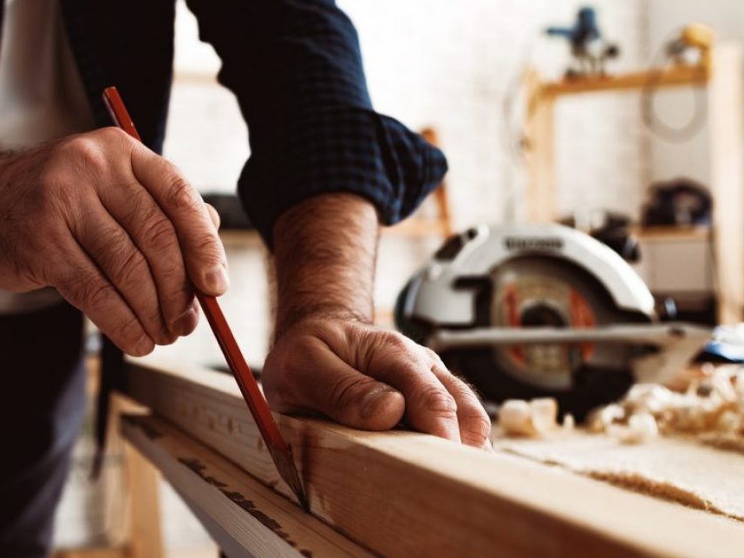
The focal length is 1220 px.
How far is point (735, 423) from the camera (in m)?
1.018
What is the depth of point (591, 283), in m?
1.207
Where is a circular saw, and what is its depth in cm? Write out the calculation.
Pixel: (543, 317)
Endpoints: (407, 285), (697, 351)
Span in the image = √((697 − 407)² + (351 − 285)²) = 297 px
Physical span ≈ 29.0 cm
Distance = focal length × physical span ÷ span in the image = 1220 × 29.0 ÷ 297 = 119.1 cm
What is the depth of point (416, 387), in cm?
75.0
